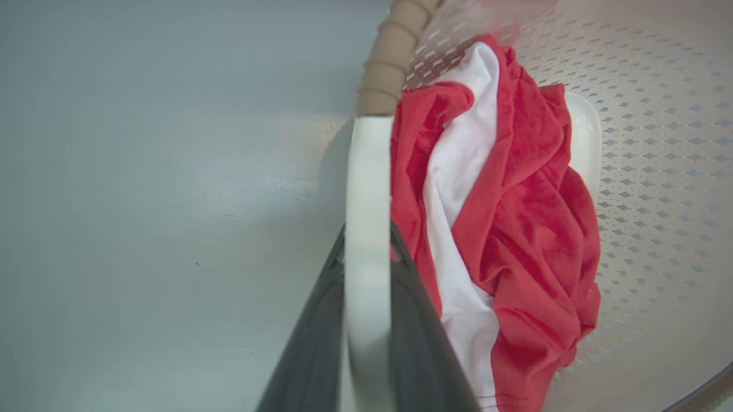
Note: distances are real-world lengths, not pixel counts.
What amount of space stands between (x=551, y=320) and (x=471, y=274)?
4.5 cm

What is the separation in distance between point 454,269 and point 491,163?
0.058 m

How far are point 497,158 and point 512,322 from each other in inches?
3.30

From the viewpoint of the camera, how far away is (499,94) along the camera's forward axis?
148 millimetres

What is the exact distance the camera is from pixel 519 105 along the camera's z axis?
0.159 metres

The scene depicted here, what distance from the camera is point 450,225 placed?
5.64 inches

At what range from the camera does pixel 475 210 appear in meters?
0.140

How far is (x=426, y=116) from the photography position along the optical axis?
0.135 metres

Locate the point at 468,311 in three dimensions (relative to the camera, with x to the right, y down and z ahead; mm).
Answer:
(53, 49, 145)

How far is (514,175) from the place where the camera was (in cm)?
14.8

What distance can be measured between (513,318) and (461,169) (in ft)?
0.262

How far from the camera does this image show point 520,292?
0.136m

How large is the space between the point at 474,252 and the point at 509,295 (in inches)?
1.12

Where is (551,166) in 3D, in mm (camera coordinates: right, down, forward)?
(108, -31, 162)

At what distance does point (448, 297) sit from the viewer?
0.142 meters

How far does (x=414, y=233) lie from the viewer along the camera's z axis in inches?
5.41

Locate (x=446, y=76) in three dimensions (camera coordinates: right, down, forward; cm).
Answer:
(4.1, -7.3, 14.2)
